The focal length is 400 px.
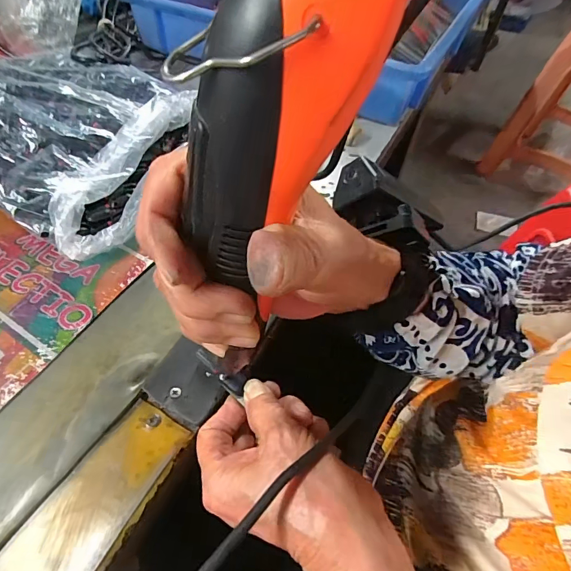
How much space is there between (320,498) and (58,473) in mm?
158

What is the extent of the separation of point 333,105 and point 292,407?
196mm

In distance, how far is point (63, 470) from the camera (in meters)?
0.232

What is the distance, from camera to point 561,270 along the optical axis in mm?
268

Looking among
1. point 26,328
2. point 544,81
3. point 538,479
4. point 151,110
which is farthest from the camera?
point 544,81

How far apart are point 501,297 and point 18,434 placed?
32.6 cm

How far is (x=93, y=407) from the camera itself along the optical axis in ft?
0.830

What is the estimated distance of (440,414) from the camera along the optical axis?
34.6cm

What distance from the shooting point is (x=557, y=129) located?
156.1 cm

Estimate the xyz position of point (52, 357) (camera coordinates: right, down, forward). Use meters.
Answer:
(-0.170, 0.051, 0.276)

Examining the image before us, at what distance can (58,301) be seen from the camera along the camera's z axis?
0.995ft

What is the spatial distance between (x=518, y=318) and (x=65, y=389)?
31.1 cm

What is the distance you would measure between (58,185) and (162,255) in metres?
0.259

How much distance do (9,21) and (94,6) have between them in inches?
5.05

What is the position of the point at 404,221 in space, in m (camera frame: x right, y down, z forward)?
(0.064, -0.036, 0.226)

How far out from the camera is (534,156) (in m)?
1.384

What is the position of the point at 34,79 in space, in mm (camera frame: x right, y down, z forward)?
(-264, -215, 381)

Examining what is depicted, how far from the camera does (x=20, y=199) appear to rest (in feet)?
1.047

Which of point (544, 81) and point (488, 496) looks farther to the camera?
point (544, 81)

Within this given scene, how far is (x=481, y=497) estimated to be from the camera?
24.8cm

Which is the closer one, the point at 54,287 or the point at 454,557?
the point at 454,557

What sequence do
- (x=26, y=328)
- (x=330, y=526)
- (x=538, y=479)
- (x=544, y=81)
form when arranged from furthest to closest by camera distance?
(x=544, y=81), (x=26, y=328), (x=538, y=479), (x=330, y=526)
